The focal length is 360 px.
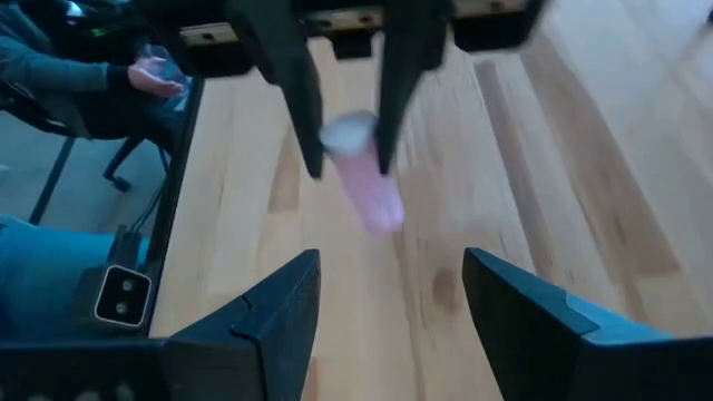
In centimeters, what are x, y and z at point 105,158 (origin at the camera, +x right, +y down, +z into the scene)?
(-119.2, -19.2, 164.7)

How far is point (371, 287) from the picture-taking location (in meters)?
0.277

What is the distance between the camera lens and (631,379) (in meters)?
0.049

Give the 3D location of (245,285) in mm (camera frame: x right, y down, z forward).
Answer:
(-99, 72, 303)

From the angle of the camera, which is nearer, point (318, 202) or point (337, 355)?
point (337, 355)

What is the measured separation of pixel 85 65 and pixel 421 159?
0.574 metres

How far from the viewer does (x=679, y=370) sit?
42mm

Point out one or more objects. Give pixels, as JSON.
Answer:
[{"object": "held bottle", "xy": [368, 183]}]

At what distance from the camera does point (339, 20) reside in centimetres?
15.0

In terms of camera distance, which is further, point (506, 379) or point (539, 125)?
point (539, 125)

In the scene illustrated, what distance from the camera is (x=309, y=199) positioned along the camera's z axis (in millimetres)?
331

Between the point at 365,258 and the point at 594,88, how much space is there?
251 mm

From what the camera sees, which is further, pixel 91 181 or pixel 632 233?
pixel 91 181

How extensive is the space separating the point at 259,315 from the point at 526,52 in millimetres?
379

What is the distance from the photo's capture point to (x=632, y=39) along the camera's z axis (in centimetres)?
33.2

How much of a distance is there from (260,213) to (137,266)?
0.374 ft

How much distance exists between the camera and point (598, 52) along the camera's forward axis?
33.4 centimetres

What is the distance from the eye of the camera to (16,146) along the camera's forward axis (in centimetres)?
190.6
